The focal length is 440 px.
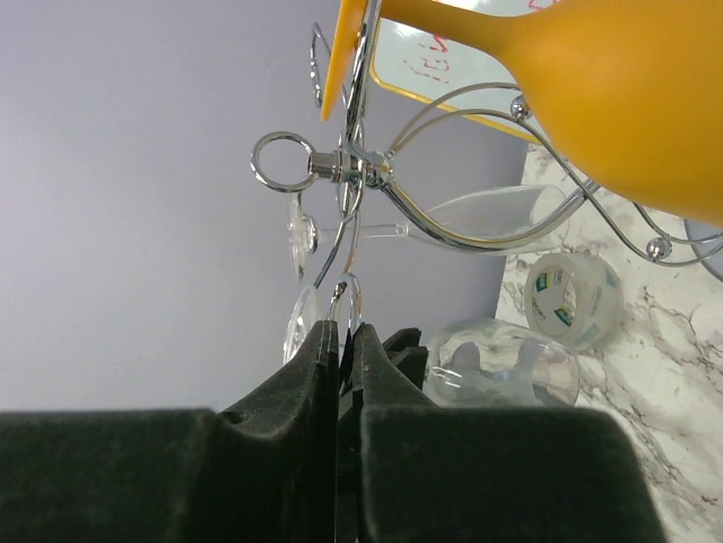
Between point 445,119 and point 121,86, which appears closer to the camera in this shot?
point 121,86

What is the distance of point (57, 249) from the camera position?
1.883 feet

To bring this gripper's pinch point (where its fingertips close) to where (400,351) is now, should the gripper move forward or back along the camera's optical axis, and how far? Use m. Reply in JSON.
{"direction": "forward", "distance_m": 0.118}

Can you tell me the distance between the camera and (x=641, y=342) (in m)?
0.430

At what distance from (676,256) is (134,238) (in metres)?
0.623

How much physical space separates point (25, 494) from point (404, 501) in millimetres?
25

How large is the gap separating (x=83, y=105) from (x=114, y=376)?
1.217 ft

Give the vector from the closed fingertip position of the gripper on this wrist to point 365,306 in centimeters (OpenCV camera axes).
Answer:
(0.7, 2.9, 54.6)

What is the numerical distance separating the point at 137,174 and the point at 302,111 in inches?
9.04

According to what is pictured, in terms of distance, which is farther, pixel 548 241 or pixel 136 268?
pixel 136 268

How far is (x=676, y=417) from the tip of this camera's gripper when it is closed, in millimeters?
392

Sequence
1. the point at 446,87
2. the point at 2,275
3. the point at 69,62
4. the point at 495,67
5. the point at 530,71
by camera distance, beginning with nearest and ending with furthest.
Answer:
the point at 530,71
the point at 495,67
the point at 446,87
the point at 69,62
the point at 2,275

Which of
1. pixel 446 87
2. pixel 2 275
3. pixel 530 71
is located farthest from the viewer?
pixel 2 275

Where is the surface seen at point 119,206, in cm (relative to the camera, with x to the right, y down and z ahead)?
(-32.2, -8.9, 57.5)

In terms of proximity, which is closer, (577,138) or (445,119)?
(577,138)

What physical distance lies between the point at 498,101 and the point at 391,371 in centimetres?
44.4

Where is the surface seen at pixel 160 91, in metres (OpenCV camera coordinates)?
(-0.254, -0.229, 0.547)

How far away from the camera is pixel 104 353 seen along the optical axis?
629mm

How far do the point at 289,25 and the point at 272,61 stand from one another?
0.160 ft

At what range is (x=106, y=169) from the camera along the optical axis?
559mm

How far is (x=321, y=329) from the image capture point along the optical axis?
13.2cm

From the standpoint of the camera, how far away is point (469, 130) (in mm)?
640

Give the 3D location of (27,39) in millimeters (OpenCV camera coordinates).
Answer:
(-387, -270, 503)

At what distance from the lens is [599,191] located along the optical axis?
1.598 feet

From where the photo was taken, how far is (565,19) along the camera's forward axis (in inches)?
5.09

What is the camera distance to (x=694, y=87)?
116mm

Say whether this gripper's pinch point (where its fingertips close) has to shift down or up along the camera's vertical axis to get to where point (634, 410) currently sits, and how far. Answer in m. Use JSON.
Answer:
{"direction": "down", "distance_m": 0.115}
